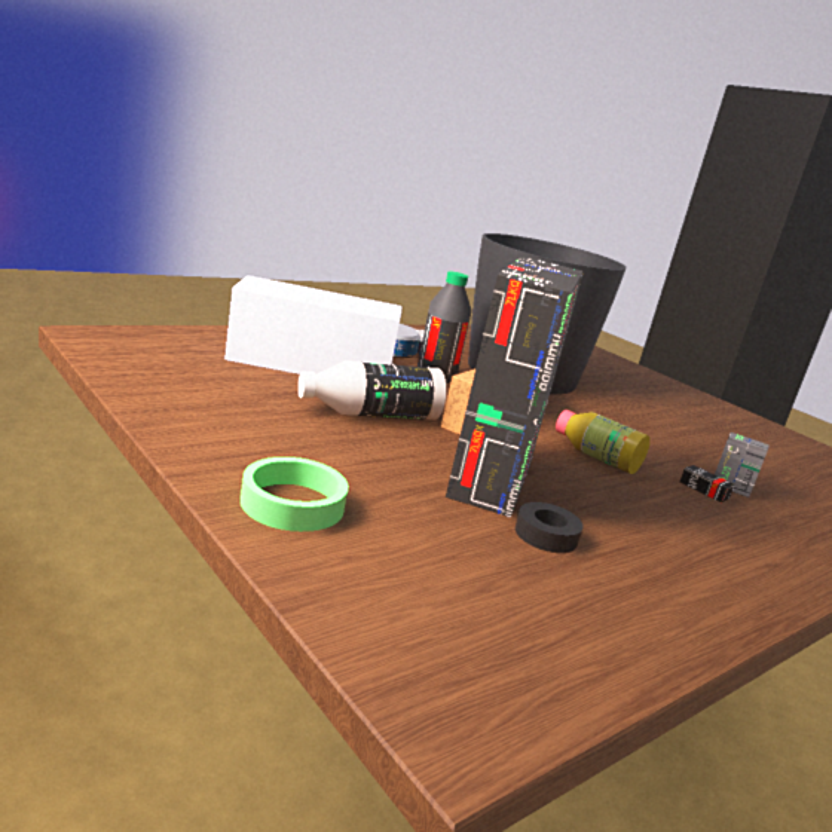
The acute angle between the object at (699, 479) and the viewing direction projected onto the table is 48°.
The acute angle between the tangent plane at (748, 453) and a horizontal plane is 89°.
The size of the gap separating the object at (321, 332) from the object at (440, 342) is 1.7 in.
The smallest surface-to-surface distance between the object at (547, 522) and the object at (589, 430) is 7.2 in.
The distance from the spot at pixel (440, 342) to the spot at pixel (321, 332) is 6.9 in.
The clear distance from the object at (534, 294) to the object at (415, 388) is 2.2 in.
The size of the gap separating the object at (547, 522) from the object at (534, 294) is 0.4 in.
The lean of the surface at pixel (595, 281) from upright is 4°.
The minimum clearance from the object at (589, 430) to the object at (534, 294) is 3.0 in.
